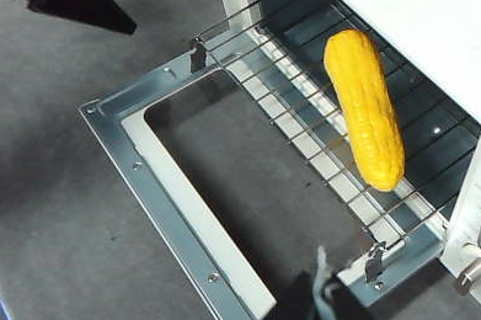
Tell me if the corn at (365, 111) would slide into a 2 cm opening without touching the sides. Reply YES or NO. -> NO
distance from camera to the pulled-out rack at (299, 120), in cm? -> 51
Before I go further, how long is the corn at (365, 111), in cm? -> 13
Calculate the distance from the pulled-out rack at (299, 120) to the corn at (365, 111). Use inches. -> 5
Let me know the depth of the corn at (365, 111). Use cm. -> 39
